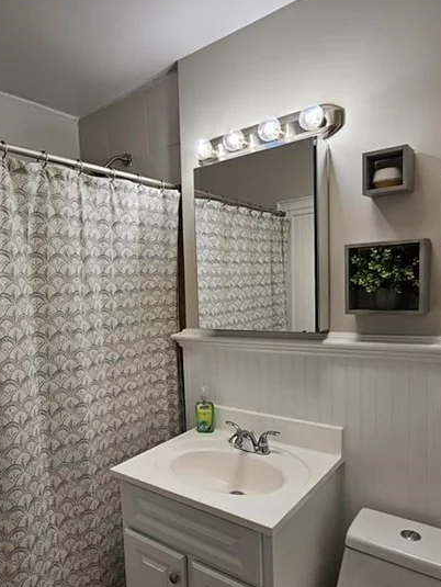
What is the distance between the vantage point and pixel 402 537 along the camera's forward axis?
1304mm

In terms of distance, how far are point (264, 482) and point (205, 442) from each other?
294 mm

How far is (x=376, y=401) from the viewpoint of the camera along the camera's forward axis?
1468 millimetres

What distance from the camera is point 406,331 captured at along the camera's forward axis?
1427mm

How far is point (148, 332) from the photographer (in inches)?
71.9

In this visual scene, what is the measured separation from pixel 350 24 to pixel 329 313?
3.09ft

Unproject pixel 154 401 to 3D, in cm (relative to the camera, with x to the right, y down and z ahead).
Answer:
(-30, 48, 184)

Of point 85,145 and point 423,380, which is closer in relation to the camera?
point 423,380

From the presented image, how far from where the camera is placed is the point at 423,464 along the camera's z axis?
140 cm

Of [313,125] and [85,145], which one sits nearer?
[313,125]

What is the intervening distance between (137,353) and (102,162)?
101 centimetres

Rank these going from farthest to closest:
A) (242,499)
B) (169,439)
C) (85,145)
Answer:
(85,145)
(169,439)
(242,499)

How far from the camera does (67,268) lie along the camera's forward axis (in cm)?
149

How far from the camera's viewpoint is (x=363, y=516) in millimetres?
1411

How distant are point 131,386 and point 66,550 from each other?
64 cm

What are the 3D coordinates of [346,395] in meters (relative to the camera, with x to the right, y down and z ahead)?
(0.43, 0.36, 1.53)

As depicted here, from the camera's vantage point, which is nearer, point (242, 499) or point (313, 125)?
point (242, 499)

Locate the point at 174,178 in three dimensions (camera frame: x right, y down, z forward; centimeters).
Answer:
(-22, -51, 195)

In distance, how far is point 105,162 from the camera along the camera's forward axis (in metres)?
2.13

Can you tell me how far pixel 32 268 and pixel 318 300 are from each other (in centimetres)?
99

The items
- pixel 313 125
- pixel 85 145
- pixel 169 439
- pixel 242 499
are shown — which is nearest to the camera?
pixel 242 499

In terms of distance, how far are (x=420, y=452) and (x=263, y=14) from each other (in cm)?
158

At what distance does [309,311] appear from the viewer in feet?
5.12
